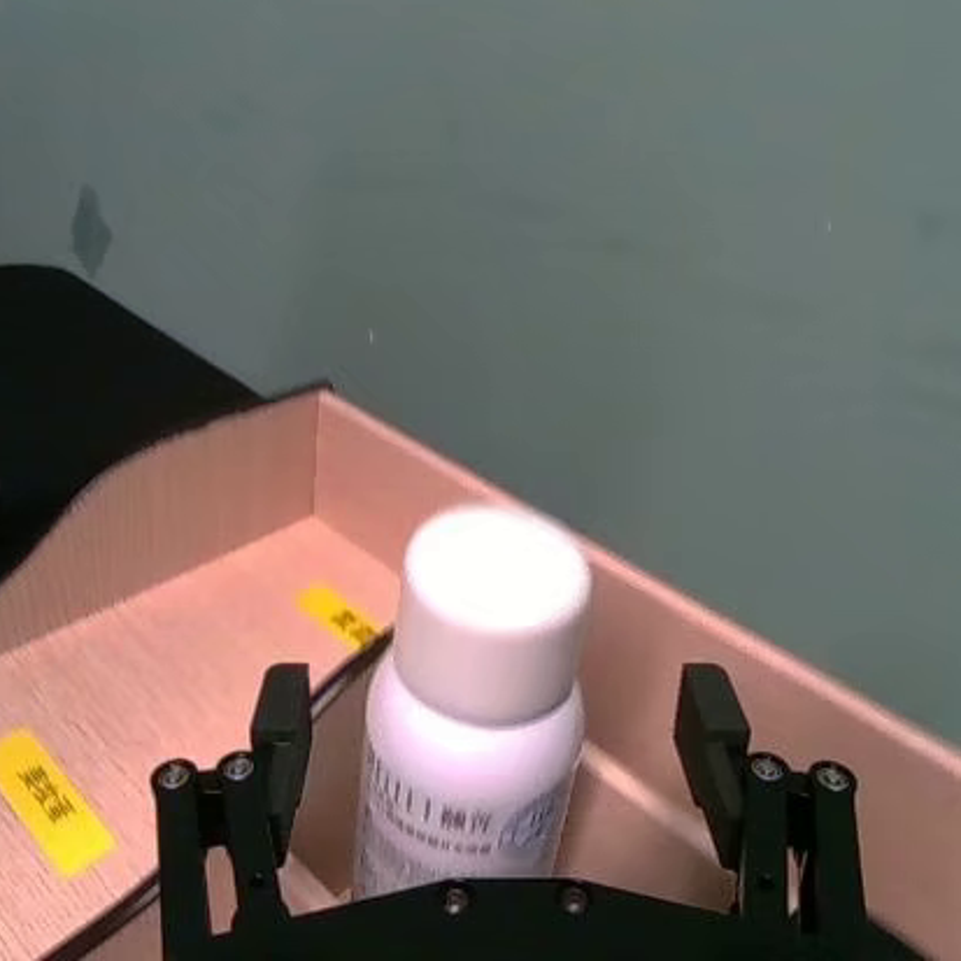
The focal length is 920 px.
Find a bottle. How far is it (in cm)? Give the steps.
Position in the image: (475, 699)
Endpoints: (369, 697), (583, 715)
Size in pixels = √((583 - 369)² + (715 - 697)²) = 215 px
Actual size ≈ 4.1 cm
Distance from the camera = focal length × actual size / size in pixels = 920 × 4.1 / 215 = 17.5 cm
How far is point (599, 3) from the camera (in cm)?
37.0
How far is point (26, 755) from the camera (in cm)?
24.4
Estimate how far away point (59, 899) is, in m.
0.210
